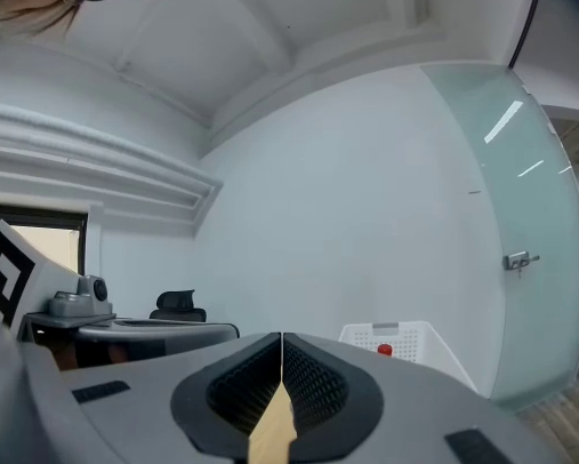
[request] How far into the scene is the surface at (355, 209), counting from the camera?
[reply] about 1026 mm
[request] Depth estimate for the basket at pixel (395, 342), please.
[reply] about 429 mm
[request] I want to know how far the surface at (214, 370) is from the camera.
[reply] about 60 mm
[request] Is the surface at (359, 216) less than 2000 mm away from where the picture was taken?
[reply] yes
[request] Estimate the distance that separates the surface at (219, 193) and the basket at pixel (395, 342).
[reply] about 1691 mm
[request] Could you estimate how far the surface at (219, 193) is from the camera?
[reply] about 1589 mm
